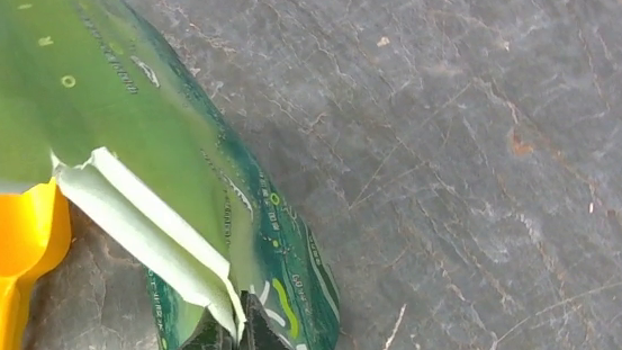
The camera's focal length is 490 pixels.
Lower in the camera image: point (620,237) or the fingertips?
the fingertips

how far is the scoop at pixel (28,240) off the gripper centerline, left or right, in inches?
left by 5.9 inches

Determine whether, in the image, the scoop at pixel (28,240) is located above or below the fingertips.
above

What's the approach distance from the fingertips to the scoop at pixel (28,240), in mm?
142 millimeters

